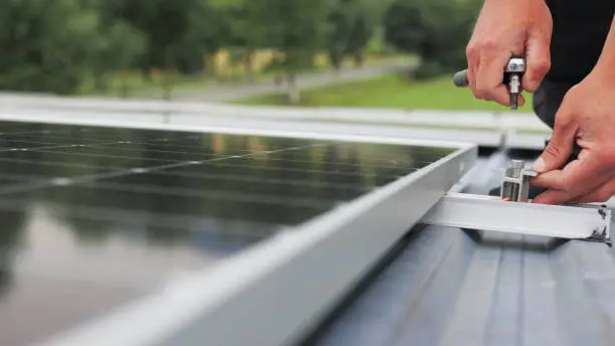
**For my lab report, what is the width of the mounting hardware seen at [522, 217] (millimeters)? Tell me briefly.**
The mounting hardware seen at [522, 217] measures 37 mm across.

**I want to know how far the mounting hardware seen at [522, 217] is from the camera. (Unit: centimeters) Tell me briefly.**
In camera coordinates, the mounting hardware seen at [522, 217] has a depth of 136.7 cm.

